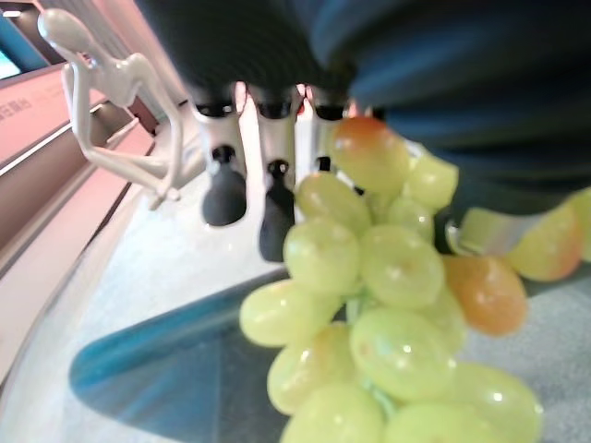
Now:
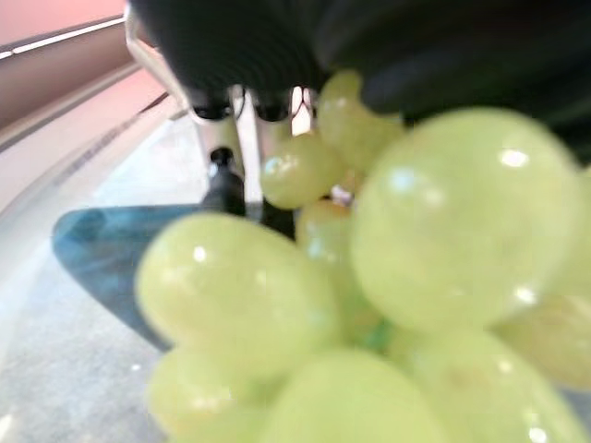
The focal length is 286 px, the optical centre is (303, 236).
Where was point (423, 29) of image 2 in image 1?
on the gripper
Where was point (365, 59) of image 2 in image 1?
on the gripper
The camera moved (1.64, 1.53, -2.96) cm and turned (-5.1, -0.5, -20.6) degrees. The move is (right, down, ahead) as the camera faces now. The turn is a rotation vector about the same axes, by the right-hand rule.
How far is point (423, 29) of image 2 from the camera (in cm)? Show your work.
In image 1: it moves with the camera, so can't triangulate
Depth by eye ≈ 4.7 cm
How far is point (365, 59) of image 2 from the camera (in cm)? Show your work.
In image 1: it moves with the camera, so can't triangulate
Depth by eye ≈ 5.5 cm
